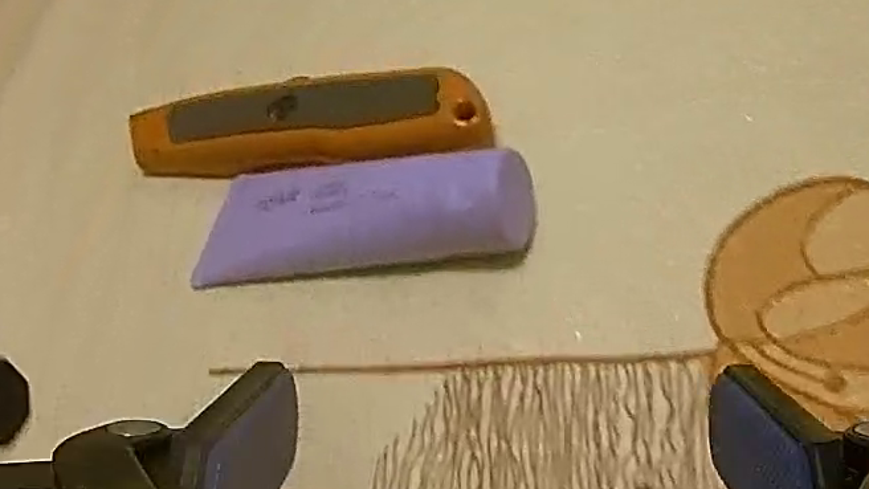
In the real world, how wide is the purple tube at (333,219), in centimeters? 3.1
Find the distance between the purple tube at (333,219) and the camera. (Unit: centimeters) 28.6
